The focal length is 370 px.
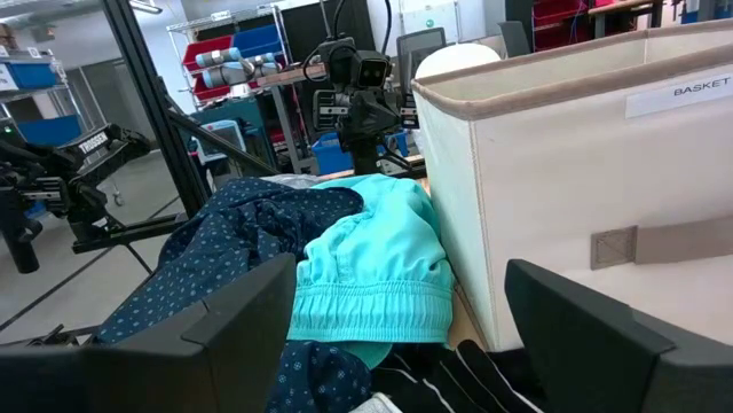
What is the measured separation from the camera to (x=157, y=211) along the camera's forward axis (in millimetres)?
3581

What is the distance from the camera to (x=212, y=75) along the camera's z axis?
99.66 inches

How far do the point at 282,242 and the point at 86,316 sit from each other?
234.6 cm

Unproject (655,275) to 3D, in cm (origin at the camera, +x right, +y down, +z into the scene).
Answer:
(21.6, 5.0, 27.6)

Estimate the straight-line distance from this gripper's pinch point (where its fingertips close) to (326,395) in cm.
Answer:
16.5

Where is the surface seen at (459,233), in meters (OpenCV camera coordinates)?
(0.083, 0.022, 0.334)

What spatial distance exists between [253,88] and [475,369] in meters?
2.722

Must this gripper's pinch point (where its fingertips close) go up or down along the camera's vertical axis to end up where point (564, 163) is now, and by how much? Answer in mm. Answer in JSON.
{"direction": "up", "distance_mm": 49}

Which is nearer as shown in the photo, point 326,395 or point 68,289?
point 326,395

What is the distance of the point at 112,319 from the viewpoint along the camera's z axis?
338mm

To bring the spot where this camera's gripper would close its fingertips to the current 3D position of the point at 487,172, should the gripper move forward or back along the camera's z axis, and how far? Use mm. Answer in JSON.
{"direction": "forward", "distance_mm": 134}

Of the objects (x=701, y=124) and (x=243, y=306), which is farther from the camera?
(x=701, y=124)

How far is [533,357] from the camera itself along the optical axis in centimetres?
9.3

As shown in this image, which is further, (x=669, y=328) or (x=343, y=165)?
(x=343, y=165)

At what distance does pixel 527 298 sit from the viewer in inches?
3.71

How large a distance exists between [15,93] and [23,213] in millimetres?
3918

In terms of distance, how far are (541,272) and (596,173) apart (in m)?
0.189

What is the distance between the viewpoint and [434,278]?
12.24 inches

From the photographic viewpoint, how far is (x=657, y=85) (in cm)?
22.8

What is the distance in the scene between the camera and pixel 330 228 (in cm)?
38.4

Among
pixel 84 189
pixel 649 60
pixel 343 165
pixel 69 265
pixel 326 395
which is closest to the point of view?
pixel 326 395

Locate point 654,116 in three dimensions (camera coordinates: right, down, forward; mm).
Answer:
(183, -59, 234)

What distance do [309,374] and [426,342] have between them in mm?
95

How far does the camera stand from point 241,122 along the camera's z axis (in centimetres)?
261.0

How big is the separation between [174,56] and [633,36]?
17.732ft

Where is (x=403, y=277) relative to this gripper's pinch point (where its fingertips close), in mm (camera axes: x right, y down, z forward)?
(18, 35, 187)

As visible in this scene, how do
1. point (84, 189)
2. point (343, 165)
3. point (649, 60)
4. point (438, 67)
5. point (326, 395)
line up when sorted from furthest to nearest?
point (343, 165) → point (438, 67) → point (84, 189) → point (649, 60) → point (326, 395)
